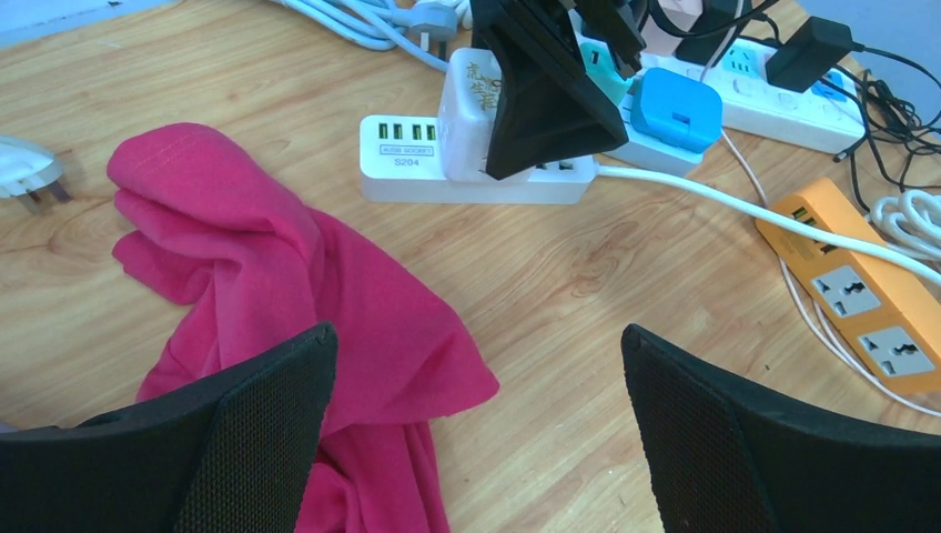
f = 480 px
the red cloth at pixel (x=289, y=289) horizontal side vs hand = left
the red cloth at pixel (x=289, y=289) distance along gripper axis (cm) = 4.1
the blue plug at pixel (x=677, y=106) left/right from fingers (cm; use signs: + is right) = 14.3
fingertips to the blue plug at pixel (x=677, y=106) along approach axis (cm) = 24.0
